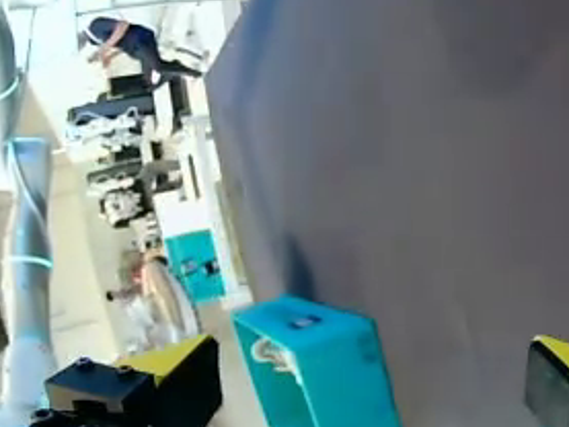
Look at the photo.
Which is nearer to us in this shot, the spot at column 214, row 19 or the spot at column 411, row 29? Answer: The spot at column 411, row 29
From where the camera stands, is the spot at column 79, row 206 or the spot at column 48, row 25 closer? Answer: The spot at column 48, row 25
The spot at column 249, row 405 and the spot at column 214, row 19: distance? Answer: 5.11 metres
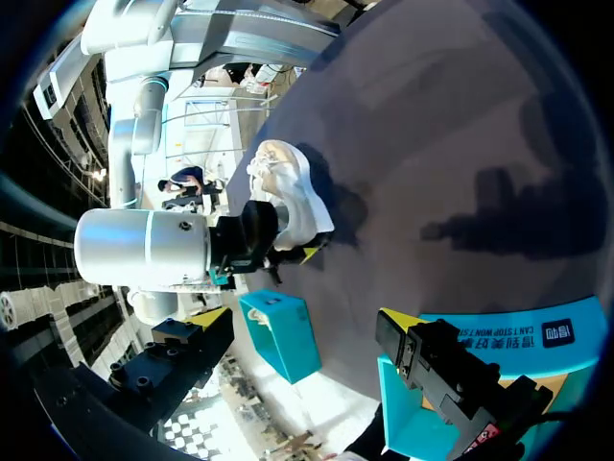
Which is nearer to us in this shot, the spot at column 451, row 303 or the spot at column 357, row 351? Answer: The spot at column 451, row 303
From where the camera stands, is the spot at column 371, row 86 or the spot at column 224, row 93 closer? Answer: The spot at column 371, row 86
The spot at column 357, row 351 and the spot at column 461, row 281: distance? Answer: 0.35 metres
